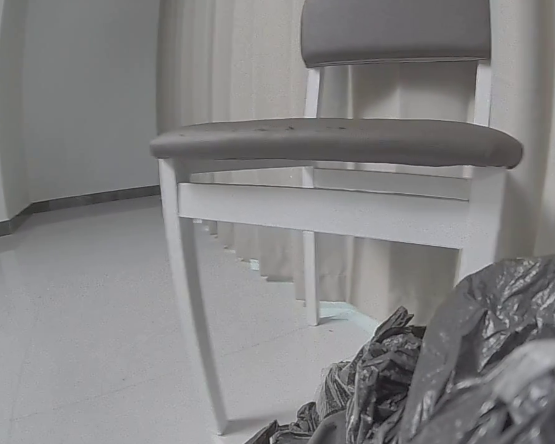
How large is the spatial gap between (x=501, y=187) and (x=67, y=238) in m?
1.993

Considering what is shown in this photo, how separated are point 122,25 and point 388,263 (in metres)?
3.028

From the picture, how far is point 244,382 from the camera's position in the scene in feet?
1.929

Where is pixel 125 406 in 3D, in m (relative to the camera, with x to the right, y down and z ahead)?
(-0.295, 0.326, 0.535)

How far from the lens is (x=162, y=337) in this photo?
76.3 cm

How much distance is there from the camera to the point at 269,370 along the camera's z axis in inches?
24.38

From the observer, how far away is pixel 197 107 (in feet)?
5.007

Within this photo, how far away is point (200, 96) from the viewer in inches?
58.29

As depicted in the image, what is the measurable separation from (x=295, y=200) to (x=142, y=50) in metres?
3.041

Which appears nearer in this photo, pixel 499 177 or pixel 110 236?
pixel 499 177

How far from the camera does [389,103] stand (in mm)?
620

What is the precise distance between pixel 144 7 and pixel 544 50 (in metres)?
3.185

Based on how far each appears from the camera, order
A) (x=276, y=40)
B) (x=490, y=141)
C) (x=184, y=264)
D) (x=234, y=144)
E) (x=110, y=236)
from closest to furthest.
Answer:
1. (x=490, y=141)
2. (x=234, y=144)
3. (x=184, y=264)
4. (x=276, y=40)
5. (x=110, y=236)

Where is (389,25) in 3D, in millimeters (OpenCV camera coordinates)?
(189, -372, 530)

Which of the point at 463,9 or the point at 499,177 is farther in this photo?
the point at 463,9

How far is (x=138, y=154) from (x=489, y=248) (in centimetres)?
303.8

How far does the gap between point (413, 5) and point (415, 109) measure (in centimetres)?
20.2

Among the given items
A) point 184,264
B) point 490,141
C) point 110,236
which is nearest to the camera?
point 490,141

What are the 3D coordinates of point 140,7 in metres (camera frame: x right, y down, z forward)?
(-1.270, -1.844, 2.552)

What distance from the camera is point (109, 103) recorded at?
2636 mm

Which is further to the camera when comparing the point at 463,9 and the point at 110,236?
the point at 110,236

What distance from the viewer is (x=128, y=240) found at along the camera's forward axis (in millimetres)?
1599

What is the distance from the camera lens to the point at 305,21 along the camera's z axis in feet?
2.024
